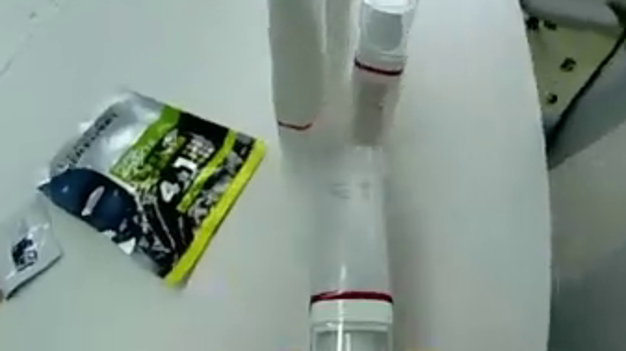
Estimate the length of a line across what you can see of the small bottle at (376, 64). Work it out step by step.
Physical size: about 2.6 cm
Opposite edges: (355, 61), (403, 68)
Apparent size = sqrt((403 - 355)^2 + (68 - 61)^2) = 49 px
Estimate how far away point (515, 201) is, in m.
0.263
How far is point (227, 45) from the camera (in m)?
0.343
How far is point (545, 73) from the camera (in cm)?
146.1
